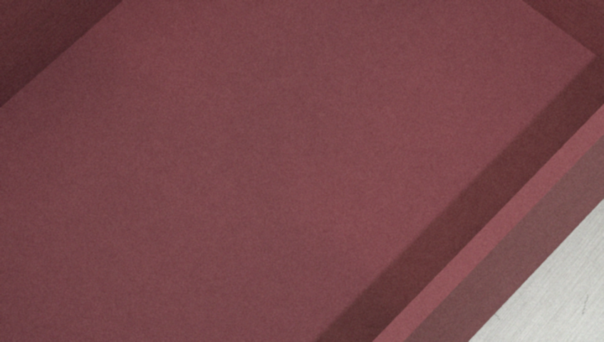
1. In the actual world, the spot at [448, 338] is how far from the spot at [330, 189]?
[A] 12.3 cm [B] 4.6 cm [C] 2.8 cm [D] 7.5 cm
D
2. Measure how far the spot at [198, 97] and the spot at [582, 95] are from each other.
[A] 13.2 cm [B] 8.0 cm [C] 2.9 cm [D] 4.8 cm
A
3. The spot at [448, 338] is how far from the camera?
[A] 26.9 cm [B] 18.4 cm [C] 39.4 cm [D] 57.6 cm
D
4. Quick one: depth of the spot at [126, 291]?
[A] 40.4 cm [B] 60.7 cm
B
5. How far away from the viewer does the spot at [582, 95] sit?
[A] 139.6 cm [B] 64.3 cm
B
